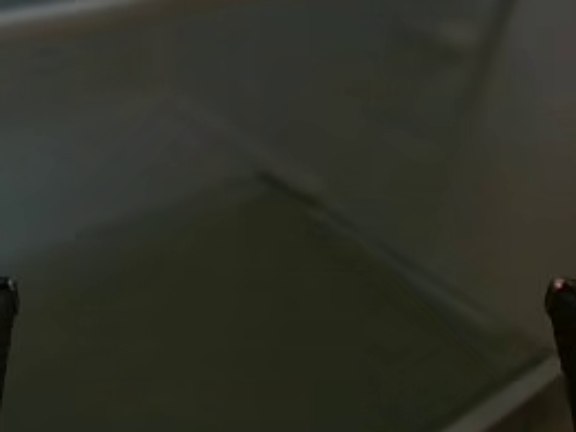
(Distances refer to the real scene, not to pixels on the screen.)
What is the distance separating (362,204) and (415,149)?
0.199ft

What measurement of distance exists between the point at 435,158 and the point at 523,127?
6.2 cm

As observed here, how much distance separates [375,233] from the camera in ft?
1.921

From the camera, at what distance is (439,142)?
53.2 cm

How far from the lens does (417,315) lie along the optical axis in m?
0.560

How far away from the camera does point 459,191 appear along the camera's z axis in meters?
0.533

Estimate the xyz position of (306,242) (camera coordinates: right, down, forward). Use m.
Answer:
(0.011, 0.018, 0.603)

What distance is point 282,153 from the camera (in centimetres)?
62.4

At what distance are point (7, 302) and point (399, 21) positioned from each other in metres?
0.453

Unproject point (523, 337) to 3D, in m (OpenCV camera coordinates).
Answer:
(0.137, 0.071, 0.532)

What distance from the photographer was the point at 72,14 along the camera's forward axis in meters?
0.276

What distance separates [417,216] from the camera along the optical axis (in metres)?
0.560

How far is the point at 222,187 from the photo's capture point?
636 millimetres

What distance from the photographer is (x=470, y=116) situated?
0.513m

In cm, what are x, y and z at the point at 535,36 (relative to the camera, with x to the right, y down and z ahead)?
(12.8, -9.4, 47.3)
